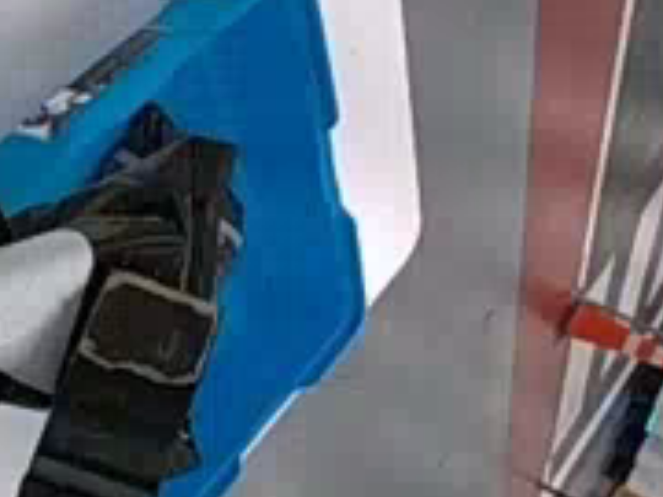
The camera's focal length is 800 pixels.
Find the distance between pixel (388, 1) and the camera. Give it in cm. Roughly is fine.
Estimated at 63 cm.
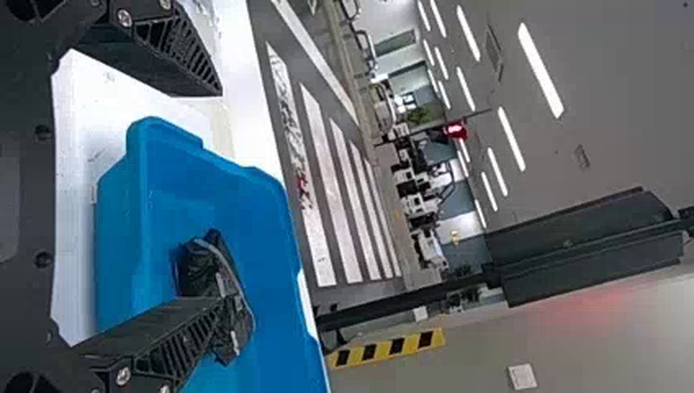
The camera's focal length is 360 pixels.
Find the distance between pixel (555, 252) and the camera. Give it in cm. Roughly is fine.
Estimated at 147 cm.
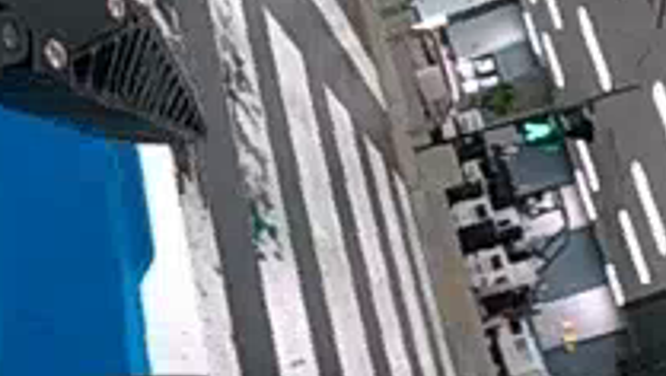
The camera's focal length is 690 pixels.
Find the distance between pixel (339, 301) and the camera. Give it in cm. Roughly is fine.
Estimated at 352 cm.
